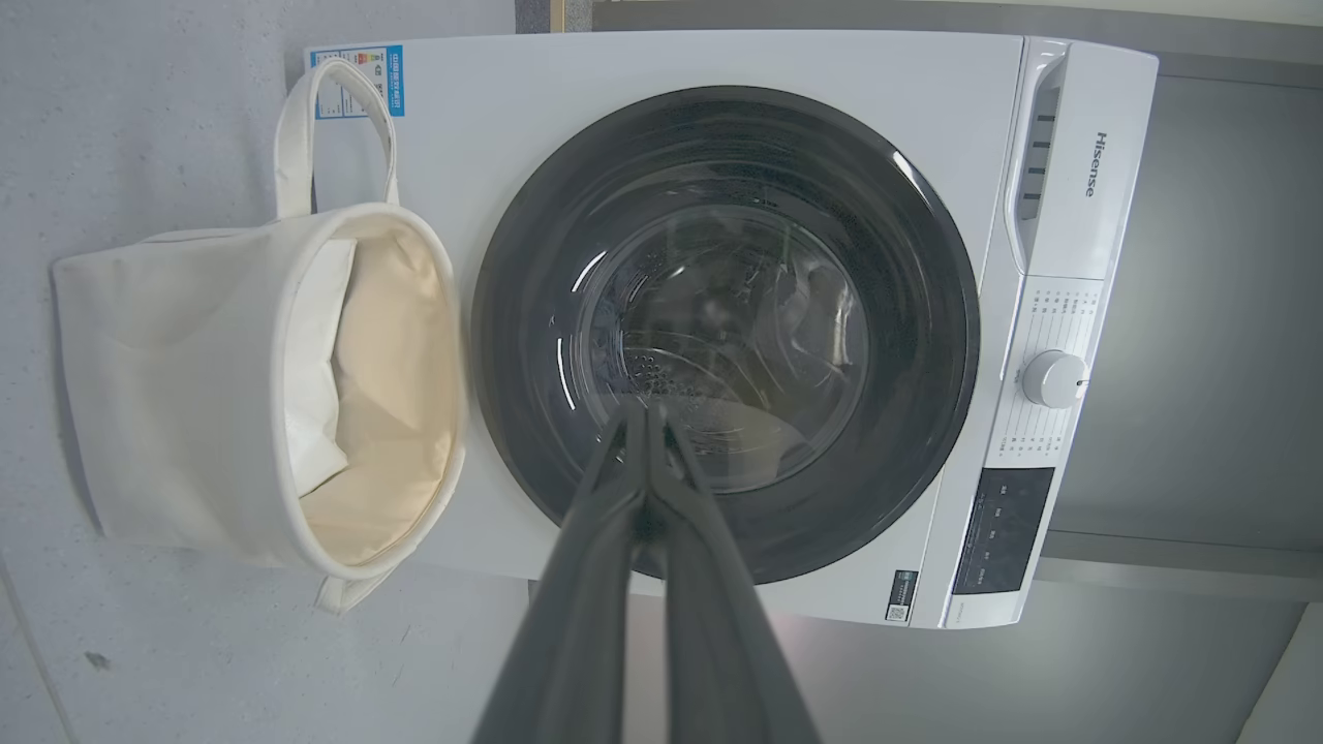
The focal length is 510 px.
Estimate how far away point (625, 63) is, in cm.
47.5
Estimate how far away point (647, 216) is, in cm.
50.9
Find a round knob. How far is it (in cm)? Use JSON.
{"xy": [1052, 376], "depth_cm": 46.1}
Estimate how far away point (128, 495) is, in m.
0.348
